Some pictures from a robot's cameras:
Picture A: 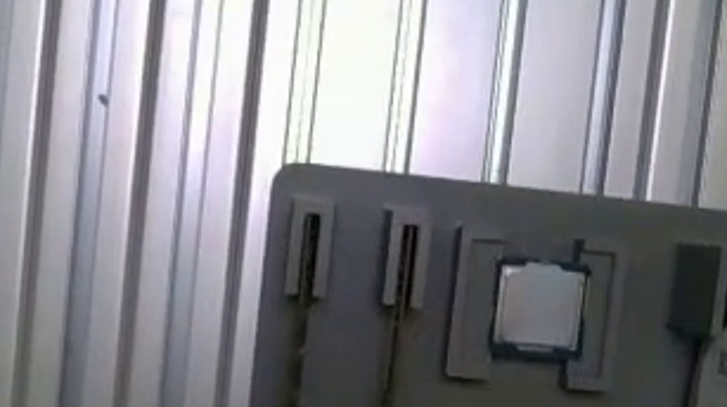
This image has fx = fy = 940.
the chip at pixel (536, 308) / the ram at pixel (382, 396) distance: 6.7cm
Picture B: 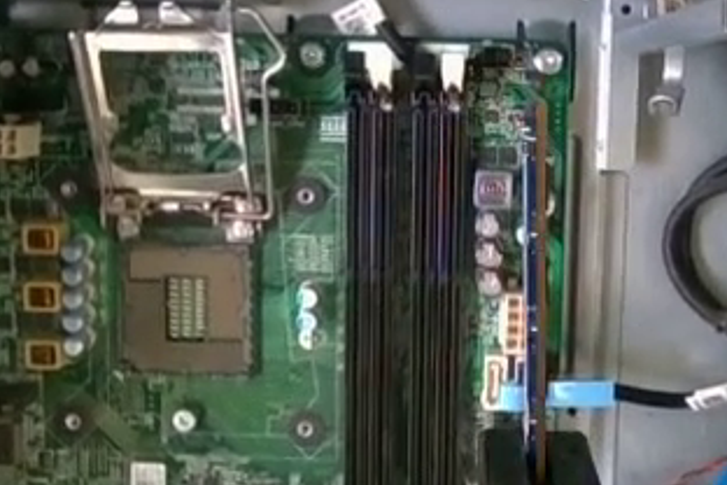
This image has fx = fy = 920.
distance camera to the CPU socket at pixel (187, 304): 29.0cm
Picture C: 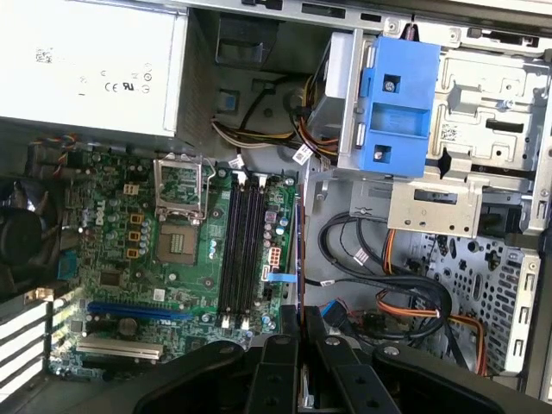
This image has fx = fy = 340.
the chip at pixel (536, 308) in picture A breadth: 3.4cm
